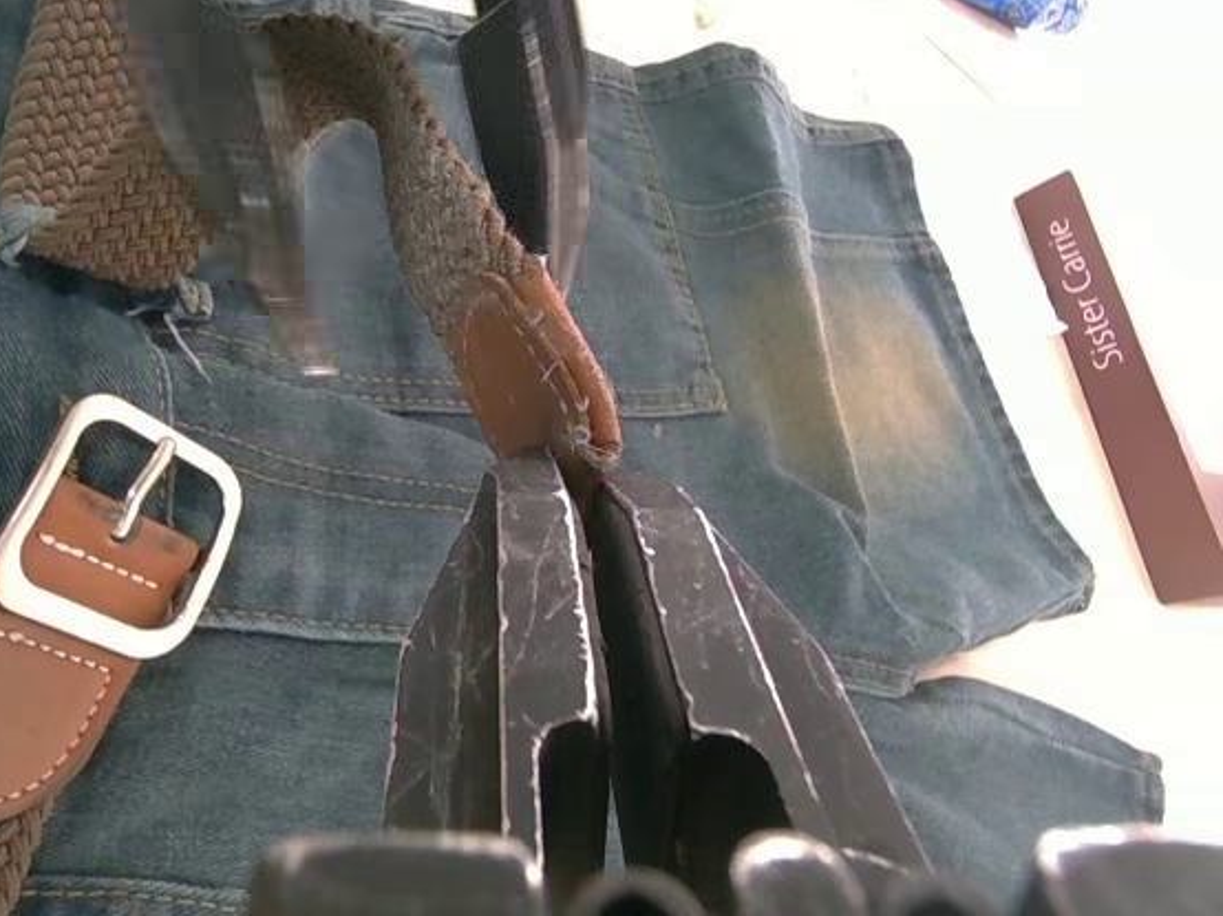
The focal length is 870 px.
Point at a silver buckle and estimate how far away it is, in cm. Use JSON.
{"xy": [18, 594], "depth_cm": 15.5}
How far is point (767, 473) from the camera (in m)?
0.299
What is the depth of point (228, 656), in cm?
18.8
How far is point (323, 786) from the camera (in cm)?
18.9
